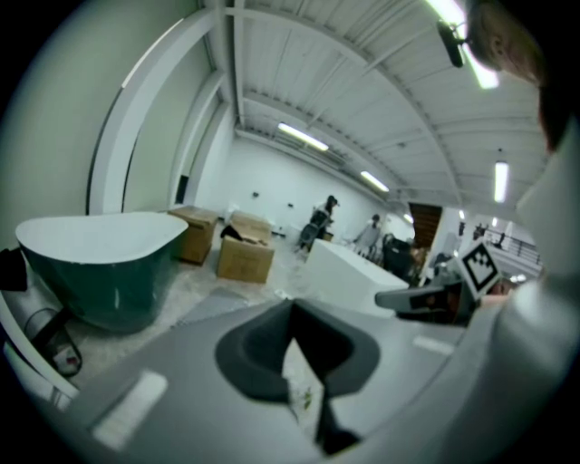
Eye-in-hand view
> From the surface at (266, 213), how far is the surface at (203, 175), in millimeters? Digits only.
2017
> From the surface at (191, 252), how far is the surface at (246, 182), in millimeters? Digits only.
2773
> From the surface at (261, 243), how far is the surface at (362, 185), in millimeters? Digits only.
4166
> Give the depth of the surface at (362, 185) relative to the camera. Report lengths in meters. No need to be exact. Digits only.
4.14
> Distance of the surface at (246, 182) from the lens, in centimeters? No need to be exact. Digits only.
353
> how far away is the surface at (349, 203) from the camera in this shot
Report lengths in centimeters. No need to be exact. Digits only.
454
